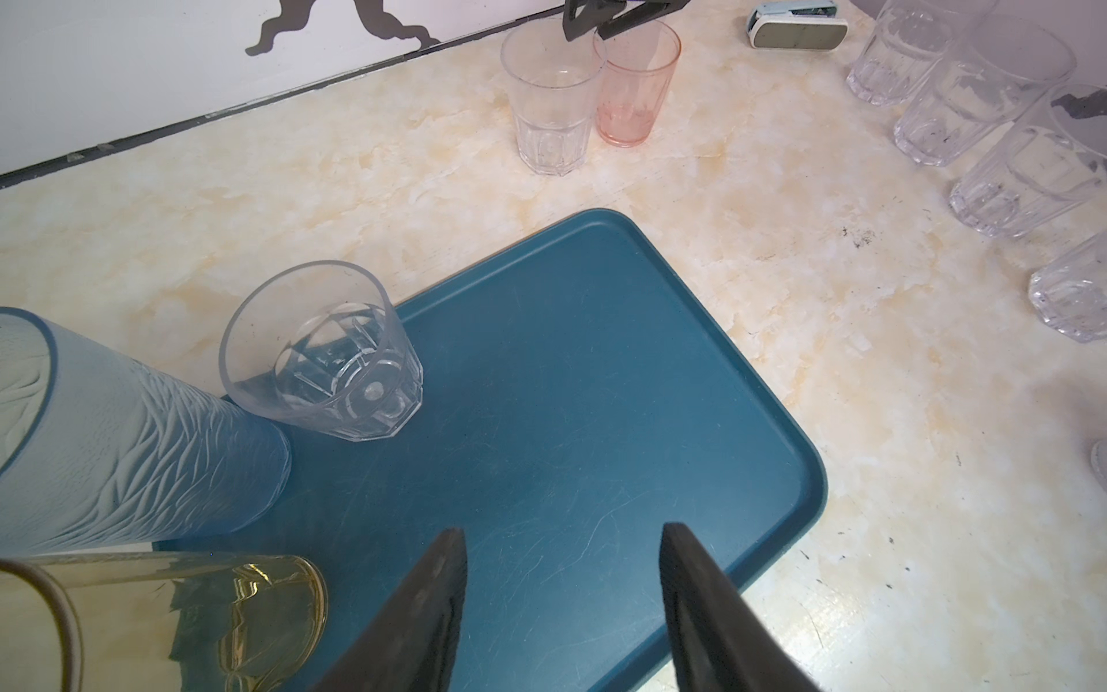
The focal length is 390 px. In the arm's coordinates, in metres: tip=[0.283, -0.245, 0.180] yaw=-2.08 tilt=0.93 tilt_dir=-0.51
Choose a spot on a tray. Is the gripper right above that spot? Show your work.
Tray: pixel (597, 424)
Spot straight below the gripper: (554, 543)
Gap right in the image: about 0.031 m
Gap up in the image: about 0.070 m
Image right, in the arm's axes = (cos(yaw), sin(yaw)) = (cos(-2.08), sin(-2.08)) = (-0.487, -0.873)
Image up, in the arm's axes = (-sin(yaw), cos(yaw)) = (0.873, -0.487)
Move = gap right * image right + gap up * image up = 0.031 * (-0.487, -0.873) + 0.070 * (0.873, -0.487) = (0.046, -0.061) m
New position = tip + move = (0.283, -0.245) + (0.046, -0.061) = (0.329, -0.306) m
Length of the move = sqrt(0.046^2 + (-0.061)^2) = 0.076 m
Lined up (within 0.02 m)? 0.076 >= 0.02, so no
